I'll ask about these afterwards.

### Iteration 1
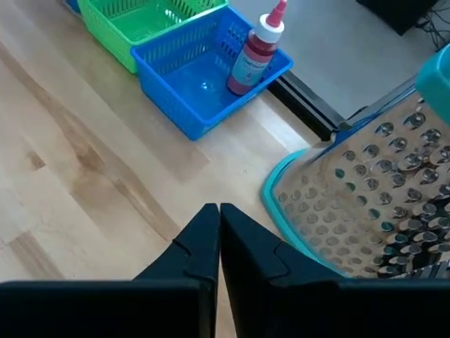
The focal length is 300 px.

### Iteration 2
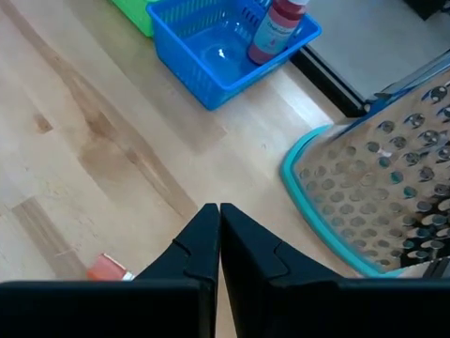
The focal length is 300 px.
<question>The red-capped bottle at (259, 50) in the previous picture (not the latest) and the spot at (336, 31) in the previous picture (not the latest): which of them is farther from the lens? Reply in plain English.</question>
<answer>That's the spot at (336, 31) in the previous picture (not the latest).</answer>
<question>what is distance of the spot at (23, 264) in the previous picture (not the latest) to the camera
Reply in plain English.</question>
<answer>The camera is 9.0 inches from the spot at (23, 264) in the previous picture (not the latest).</answer>
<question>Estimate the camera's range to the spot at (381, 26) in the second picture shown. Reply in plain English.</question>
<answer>The camera is 80.2 inches from the spot at (381, 26) in the second picture shown.</answer>
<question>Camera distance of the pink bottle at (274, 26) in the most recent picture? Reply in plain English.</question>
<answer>Estimated at 12.2 inches.</answer>
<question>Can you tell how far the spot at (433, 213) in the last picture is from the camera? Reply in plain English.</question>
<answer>Roughly 8.5 inches.</answer>
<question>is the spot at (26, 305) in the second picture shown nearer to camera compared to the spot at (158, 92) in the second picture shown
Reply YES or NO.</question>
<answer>YES.</answer>
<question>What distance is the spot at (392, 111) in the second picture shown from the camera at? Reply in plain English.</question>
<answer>The spot at (392, 111) in the second picture shown sits about 8.2 inches away.</answer>
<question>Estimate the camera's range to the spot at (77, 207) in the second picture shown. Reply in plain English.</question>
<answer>Estimated at 9.2 inches.</answer>
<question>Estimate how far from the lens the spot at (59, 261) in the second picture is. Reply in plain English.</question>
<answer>It's about 8.5 inches away.</answer>
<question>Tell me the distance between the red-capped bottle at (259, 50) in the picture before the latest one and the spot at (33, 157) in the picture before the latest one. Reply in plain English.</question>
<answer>Looks like 9.7 inches.</answer>
